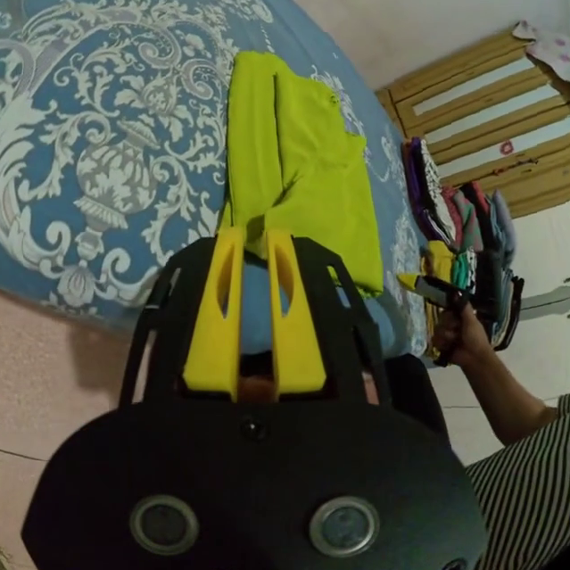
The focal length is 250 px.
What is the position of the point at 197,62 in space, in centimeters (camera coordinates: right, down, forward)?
(-11.6, -30.4, 24.2)

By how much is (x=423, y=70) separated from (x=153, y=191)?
10.661 ft

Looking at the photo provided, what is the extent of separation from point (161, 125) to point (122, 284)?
171mm

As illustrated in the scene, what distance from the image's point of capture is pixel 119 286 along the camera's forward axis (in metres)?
0.17

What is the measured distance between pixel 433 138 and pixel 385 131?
154.7 centimetres

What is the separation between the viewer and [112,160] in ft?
0.55

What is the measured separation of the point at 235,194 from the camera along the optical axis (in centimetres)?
25.5

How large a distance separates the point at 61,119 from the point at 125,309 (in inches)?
7.14

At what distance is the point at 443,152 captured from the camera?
178.2cm

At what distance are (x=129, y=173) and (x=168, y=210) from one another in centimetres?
5.1

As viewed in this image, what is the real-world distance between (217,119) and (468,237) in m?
1.42

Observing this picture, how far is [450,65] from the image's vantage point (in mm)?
1639

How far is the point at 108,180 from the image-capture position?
16.6 centimetres

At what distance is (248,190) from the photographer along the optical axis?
26.8 cm

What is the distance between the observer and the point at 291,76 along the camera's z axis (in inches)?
12.93

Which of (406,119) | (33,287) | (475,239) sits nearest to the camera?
(33,287)

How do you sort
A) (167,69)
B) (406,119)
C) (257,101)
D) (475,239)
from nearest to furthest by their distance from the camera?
(167,69) < (257,101) < (475,239) < (406,119)

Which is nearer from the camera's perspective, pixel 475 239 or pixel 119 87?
pixel 119 87

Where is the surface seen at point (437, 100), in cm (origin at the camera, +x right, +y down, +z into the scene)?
(160.4, -171.9, 179.6)

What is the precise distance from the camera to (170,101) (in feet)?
0.70

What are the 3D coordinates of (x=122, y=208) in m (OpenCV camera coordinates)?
(-0.136, -0.061, 0.175)

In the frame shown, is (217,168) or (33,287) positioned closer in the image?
(33,287)

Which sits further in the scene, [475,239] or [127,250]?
[475,239]
